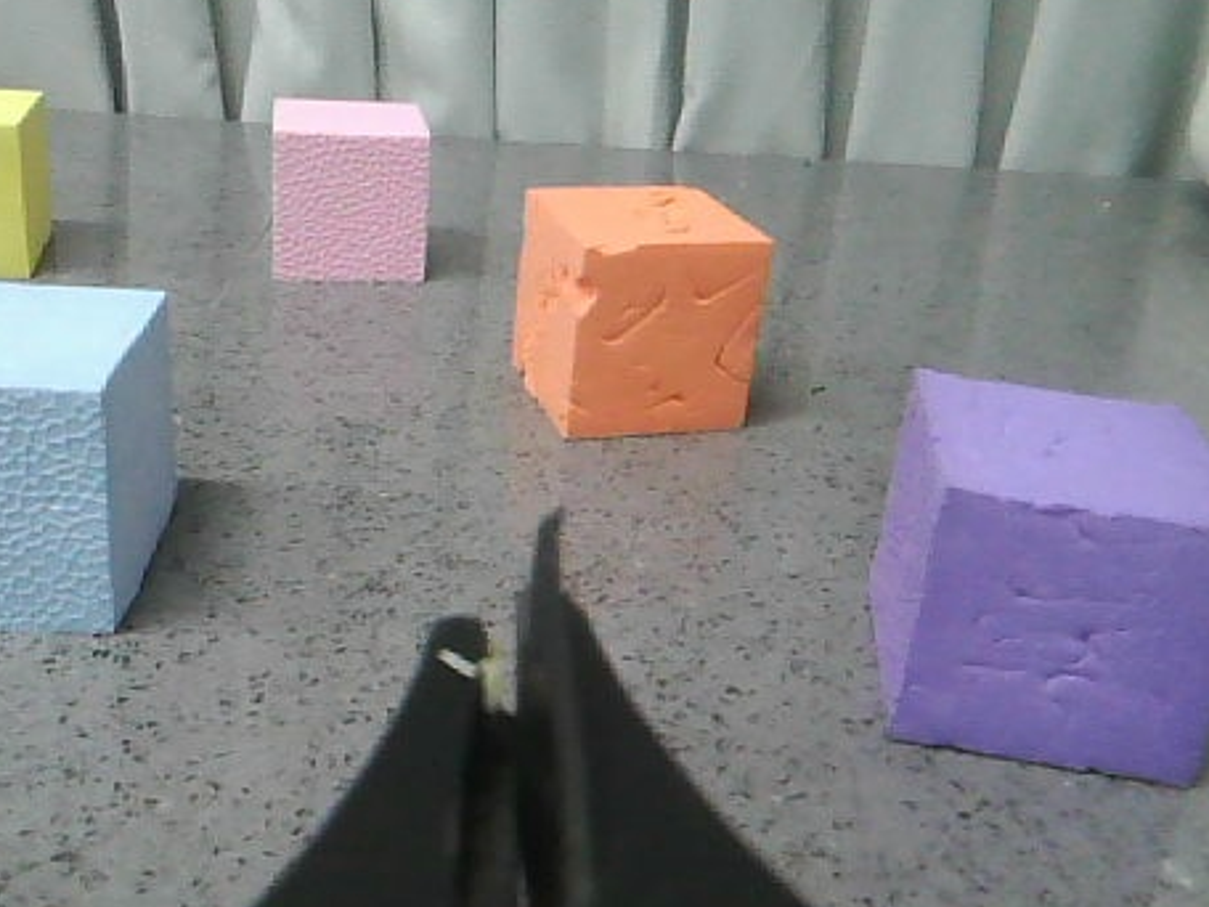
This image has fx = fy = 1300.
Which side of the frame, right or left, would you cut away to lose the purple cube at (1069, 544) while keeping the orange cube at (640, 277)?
Right
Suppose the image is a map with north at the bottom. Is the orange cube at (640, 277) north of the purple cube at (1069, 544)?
No
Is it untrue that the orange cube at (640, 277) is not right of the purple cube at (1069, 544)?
No
